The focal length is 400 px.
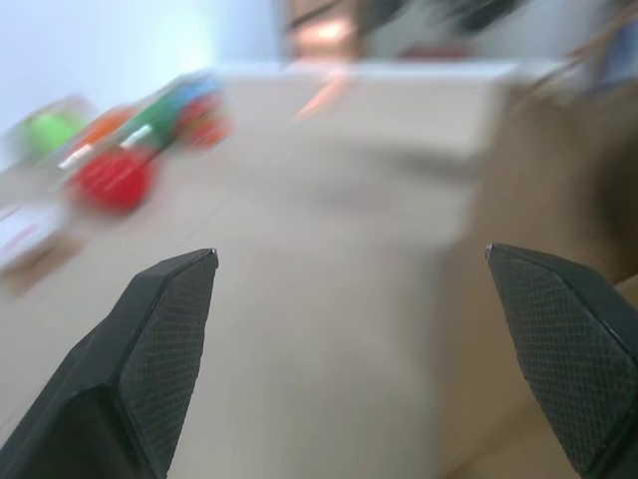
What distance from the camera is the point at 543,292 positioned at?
0.254 feet

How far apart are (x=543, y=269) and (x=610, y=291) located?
0.012m

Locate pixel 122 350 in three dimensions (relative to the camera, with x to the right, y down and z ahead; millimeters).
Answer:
(-30, 17, 60)

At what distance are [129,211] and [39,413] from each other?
439 mm

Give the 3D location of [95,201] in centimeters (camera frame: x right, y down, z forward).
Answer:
(-24.5, -3.9, 42.9)

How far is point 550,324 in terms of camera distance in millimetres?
75

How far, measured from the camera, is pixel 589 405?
0.212 feet

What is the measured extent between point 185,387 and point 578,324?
0.073 meters

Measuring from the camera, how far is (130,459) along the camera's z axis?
0.197 ft

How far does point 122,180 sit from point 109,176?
0.014m

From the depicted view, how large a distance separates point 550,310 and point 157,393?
0.240 feet

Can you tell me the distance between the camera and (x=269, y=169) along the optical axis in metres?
0.498

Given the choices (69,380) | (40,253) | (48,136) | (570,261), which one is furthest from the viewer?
(48,136)

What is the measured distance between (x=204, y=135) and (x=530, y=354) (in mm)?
543

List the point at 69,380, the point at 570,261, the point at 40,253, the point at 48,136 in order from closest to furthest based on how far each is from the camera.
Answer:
1. the point at 69,380
2. the point at 570,261
3. the point at 40,253
4. the point at 48,136

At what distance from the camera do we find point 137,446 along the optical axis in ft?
0.197

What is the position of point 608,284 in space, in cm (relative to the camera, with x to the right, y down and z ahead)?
(5.3, 0.9, 7.1)

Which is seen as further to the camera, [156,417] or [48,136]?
[48,136]

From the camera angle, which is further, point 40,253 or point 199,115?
point 199,115

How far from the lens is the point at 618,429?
0.197 ft

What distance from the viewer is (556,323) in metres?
0.073

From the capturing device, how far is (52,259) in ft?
1.268

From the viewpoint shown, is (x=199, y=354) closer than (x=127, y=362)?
No
